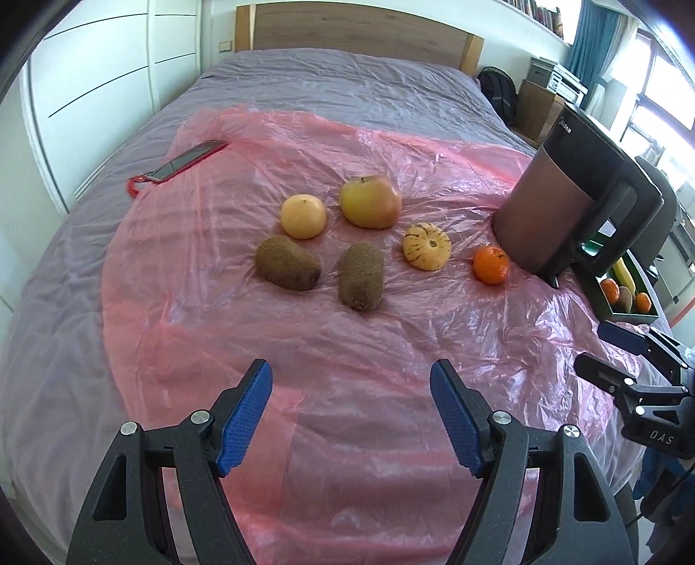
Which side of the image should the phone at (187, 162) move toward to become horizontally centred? right
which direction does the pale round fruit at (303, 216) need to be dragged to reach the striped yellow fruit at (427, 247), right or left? right
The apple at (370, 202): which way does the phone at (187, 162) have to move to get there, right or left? right
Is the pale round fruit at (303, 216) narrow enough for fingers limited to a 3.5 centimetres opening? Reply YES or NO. NO
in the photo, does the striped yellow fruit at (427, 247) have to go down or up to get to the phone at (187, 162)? up
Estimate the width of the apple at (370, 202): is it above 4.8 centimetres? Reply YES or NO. YES
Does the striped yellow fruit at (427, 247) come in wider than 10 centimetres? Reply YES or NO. NO
